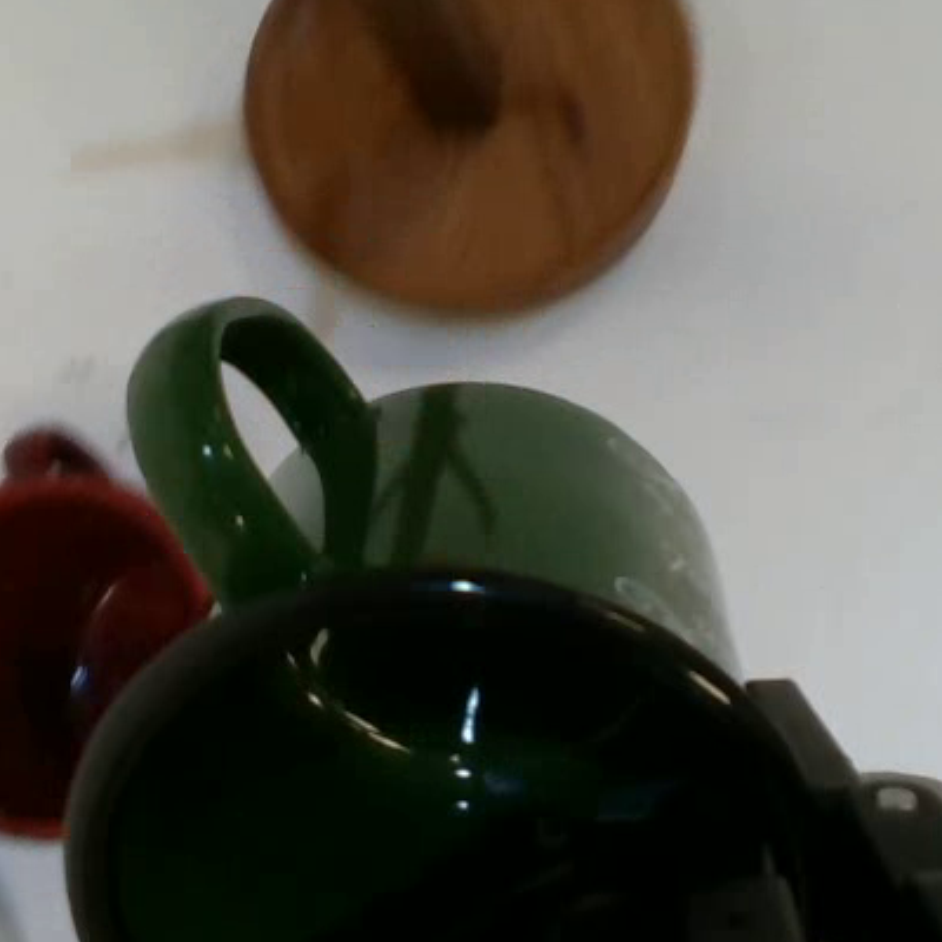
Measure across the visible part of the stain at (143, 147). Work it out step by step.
Actual size: about 6.6 cm
Opposite edges: (70, 154), (244, 139)
Size in pixels = sqrt((244 - 70)^2 + (154 - 139)^2) = 175 px
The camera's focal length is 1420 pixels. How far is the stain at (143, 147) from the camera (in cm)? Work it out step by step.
Depth = focal length * actual size / size in pixels = 1420 * 6.6 / 175 = 53.6 cm
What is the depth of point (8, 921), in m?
0.45
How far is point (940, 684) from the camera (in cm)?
41.1
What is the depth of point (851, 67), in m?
0.45
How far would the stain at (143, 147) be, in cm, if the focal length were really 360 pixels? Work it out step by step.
Depth = focal length * actual size / size in pixels = 360 * 6.6 / 175 = 13.6 cm
